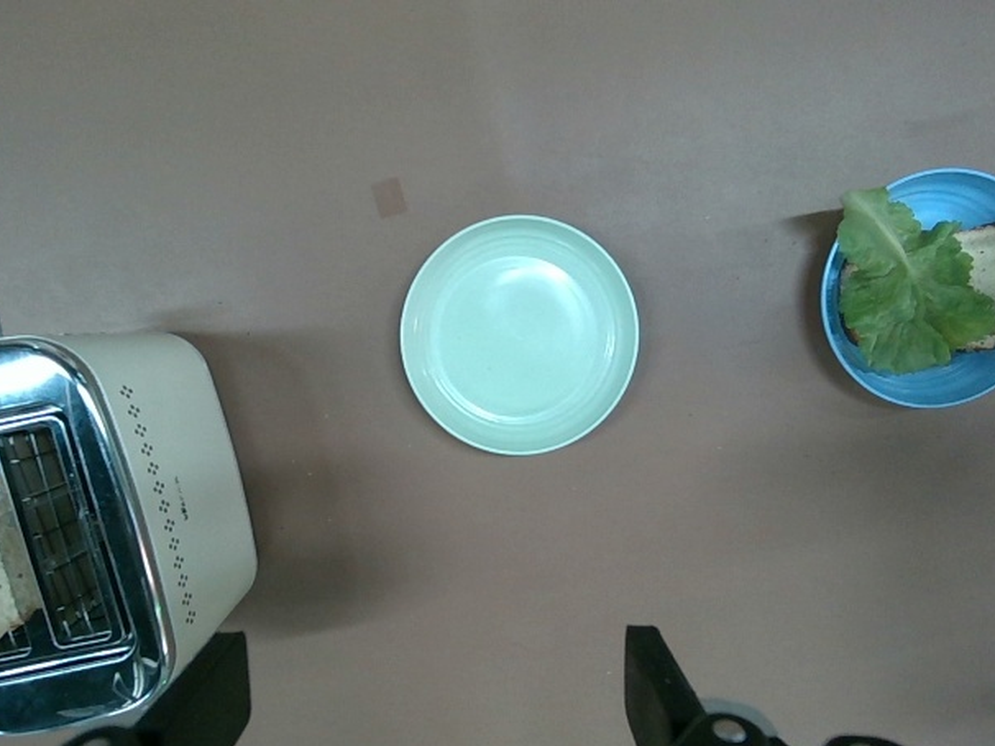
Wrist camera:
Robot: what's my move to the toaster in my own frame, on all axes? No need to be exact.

left by 22 cm, up by 3 cm, forward by 22 cm

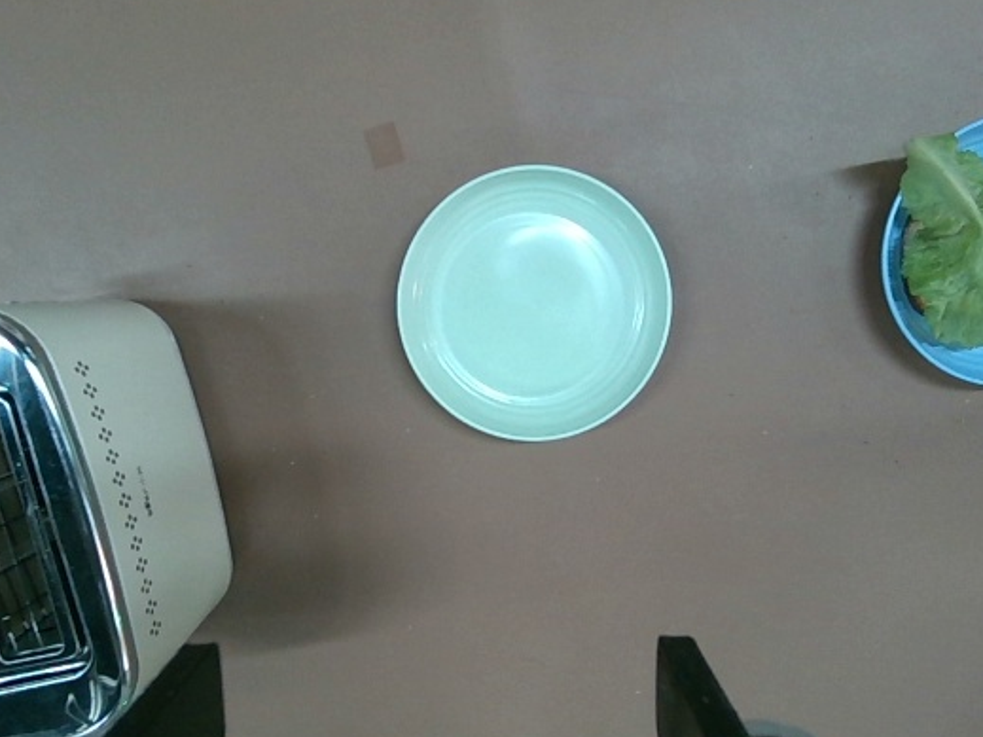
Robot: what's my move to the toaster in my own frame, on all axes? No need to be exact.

left by 22 cm, up by 2 cm, forward by 22 cm

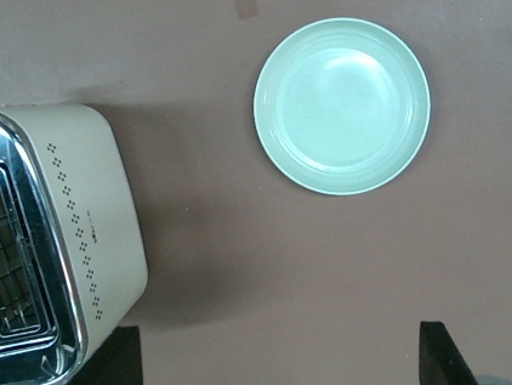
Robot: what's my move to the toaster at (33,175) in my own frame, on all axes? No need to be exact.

left by 22 cm, up by 3 cm, forward by 22 cm

